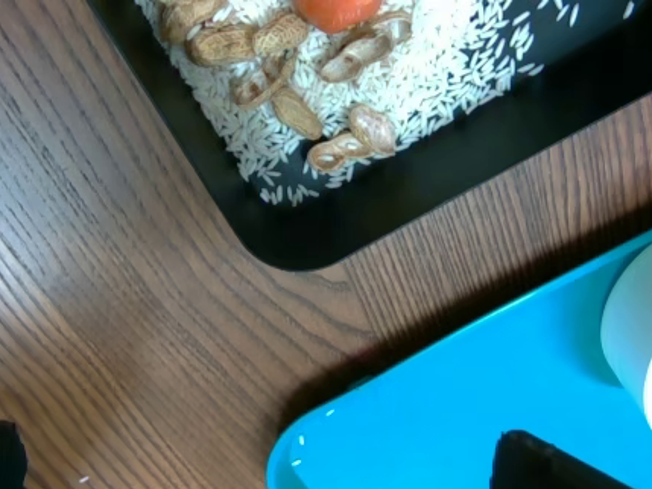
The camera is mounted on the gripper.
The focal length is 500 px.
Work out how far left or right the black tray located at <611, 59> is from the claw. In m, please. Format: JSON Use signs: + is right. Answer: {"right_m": 0.125}
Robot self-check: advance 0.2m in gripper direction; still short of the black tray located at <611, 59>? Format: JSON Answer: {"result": false}
